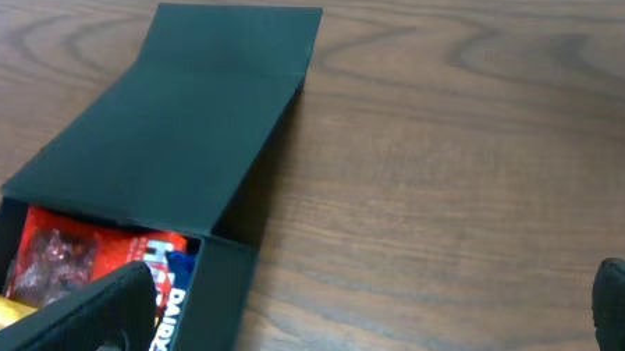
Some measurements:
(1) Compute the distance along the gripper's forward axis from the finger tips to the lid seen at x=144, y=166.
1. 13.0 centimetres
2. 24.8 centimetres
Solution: 2
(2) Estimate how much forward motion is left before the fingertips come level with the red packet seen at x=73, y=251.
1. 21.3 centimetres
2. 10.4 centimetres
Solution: 1
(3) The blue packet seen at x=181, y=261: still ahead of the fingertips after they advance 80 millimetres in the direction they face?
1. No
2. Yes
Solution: 2
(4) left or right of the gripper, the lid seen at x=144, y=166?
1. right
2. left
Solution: 2
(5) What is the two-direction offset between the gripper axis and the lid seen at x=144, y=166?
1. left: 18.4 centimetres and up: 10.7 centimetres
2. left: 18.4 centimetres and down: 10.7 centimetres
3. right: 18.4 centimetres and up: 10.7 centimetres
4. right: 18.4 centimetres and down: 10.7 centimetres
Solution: 2
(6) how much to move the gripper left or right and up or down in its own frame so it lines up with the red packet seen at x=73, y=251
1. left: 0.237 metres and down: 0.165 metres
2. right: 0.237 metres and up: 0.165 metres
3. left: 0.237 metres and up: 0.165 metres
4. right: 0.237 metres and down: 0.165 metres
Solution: 1
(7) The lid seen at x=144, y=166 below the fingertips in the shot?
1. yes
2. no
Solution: 2
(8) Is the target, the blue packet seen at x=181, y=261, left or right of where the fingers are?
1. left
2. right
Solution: 1
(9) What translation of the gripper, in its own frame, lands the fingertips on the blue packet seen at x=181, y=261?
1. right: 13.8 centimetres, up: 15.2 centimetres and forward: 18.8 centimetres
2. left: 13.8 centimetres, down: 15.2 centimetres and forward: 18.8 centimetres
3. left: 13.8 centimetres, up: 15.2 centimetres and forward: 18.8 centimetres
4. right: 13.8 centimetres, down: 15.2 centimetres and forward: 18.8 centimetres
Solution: 2
